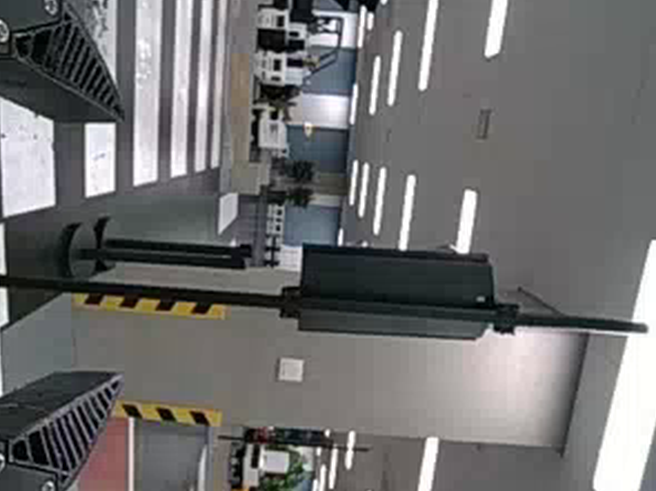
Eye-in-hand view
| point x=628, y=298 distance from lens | 2.29 metres |
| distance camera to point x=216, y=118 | 5.70 metres |
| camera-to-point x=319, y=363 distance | 2.48 metres |
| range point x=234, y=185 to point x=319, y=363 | 4.52 metres |
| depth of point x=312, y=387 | 2.50 metres |
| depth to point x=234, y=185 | 6.58 metres |
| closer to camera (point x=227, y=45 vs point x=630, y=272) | point x=630, y=272 |
